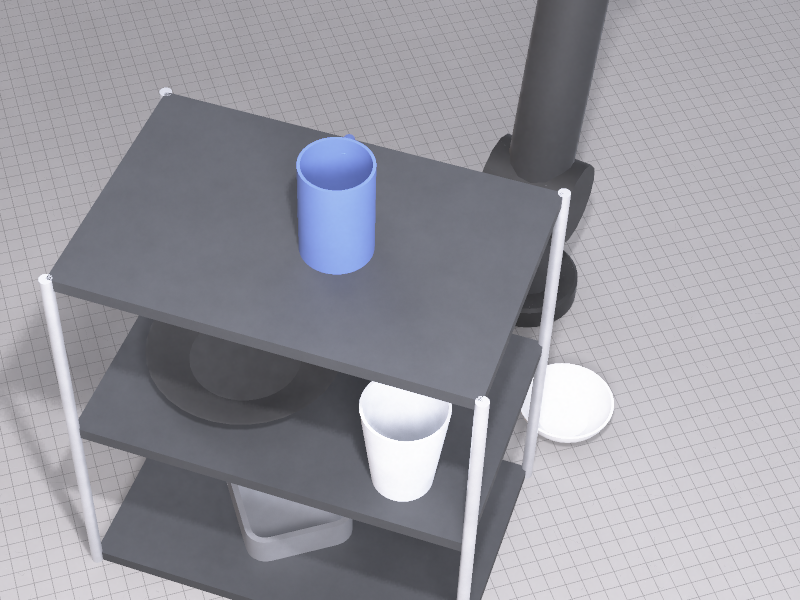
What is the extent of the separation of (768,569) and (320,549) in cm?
50.3

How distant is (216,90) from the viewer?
247.7 centimetres

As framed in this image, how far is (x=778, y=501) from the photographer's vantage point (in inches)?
80.12

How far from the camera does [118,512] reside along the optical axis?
6.510ft

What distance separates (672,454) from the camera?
207.6 centimetres

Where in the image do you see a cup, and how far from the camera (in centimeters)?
(402, 421), 173.9 centimeters

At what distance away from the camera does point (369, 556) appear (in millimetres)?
1954

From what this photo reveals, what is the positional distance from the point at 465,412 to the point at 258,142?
0.348 m

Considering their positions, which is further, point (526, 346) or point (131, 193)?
point (526, 346)

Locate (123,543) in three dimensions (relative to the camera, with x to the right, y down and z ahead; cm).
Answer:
(-30.8, 27.1, 195.7)

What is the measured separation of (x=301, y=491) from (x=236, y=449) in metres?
0.084

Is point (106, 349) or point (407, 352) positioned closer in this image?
point (407, 352)

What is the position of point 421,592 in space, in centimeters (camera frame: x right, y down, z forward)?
(2.4, 32.1, 192.5)

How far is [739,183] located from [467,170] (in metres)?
0.769

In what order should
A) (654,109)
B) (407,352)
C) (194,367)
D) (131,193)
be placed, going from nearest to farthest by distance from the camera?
(407,352), (131,193), (194,367), (654,109)

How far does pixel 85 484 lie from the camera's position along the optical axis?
1.845m

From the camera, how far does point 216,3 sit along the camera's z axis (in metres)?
2.603

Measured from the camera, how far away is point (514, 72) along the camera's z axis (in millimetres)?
2518
